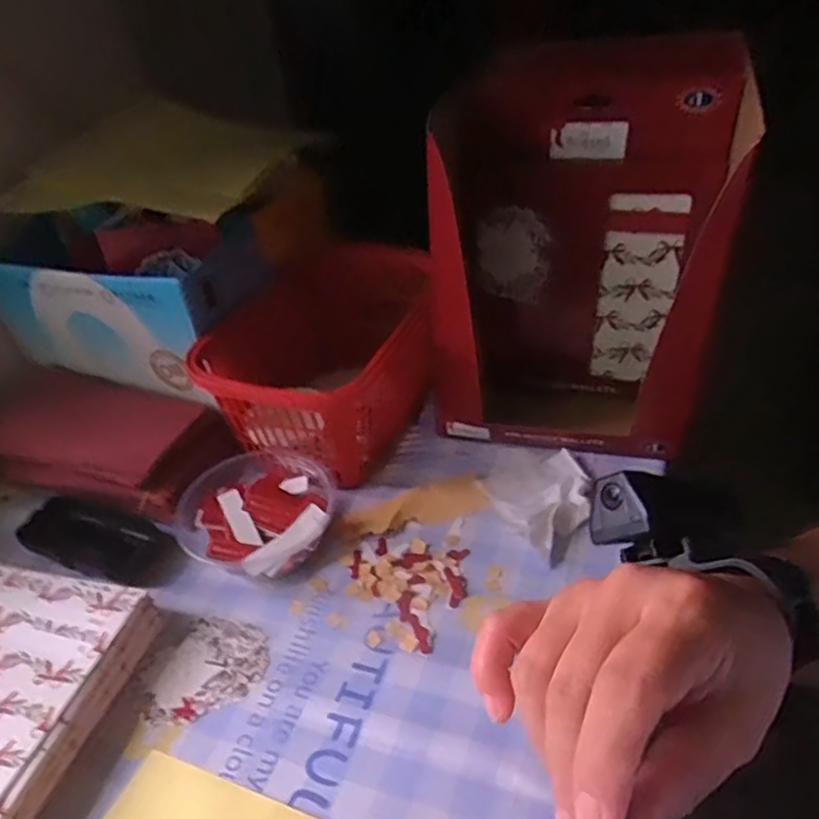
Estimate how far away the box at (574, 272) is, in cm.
51.2
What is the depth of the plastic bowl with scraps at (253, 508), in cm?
49.9
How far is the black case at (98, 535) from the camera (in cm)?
50.7
